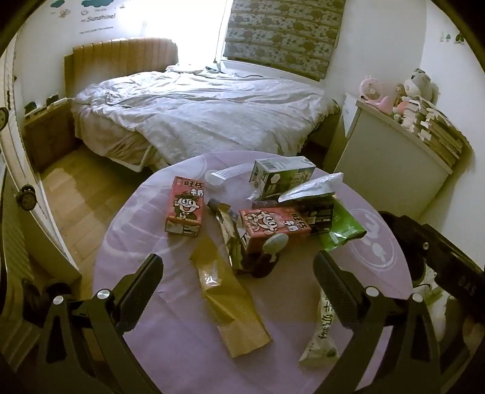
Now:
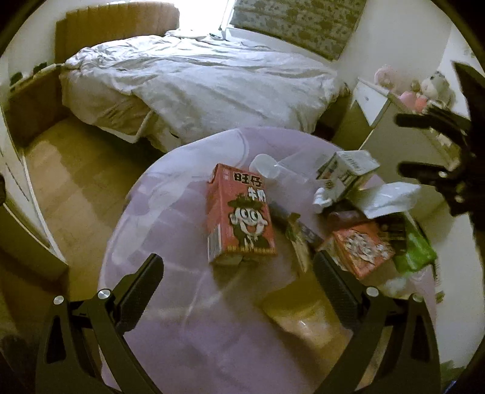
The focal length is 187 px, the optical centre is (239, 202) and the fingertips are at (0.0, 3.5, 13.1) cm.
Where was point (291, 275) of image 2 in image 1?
[220, 245]
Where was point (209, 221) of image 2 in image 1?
[168, 209]
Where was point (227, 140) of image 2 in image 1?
[192, 163]
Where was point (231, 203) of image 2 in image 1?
[177, 196]
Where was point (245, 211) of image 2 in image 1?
[185, 200]
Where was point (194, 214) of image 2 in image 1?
[161, 206]
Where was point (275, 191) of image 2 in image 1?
[219, 193]
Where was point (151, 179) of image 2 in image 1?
[139, 189]
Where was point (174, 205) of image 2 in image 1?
[150, 201]
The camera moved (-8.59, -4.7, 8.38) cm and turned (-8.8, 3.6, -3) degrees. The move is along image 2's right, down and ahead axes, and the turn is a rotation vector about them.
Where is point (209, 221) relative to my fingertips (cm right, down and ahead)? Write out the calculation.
Match in image 1: (168, 209)
Lens distortion: too large to triangulate
Estimated depth ≈ 14.6 cm
Right of the camera = (x - centre x) · depth / focal length = (209 - 239) · 14.6 / 187 = -2.3 cm
Down from the camera = (y - centre y) · depth / focal length = (221 - 202) · 14.6 / 187 = 1.5 cm
From the fingertips = (right, down, depth) - fingertips = (-2.3, 1.5, 14.6) - (0.0, 3.5, 13.1) = (-2.3, -2.0, 1.5) cm
Would the fingertips close on that exact spot? no
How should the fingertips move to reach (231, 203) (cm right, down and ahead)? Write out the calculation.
Match in image 1: (177, 196)
Lens distortion: small
Without the rotation = (177, 196) rotated by (8.8, -3.6, 3) degrees = (164, 163)
Disparity in x = 164 - 231 = -67 px
Pixels from centre = 164 - 239 = -75 px
Depth = (focal length · move right - pixels from centre · move ahead) / disparity = (187 · (-8.59) - (-75) · 8.38) / (-67) = (-1606.33 - (-628.5)) / (-67) = -977.83 / (-67) = 14.6 cm
Right of the camera = (x - centre x) · depth / focal length = (231 - 239) · 14.6 / 187 = -0.6 cm
Down from the camera = (y - centre y) · depth / focal length = (203 - 202) · 14.6 / 187 = 0.1 cm
From the fingertips = (right, down, depth) - fingertips = (-0.6, 0.1, 14.6) - (0.0, 3.5, 13.1) = (-0.6, -3.4, 1.5) cm
Would the fingertips close on that exact spot? no
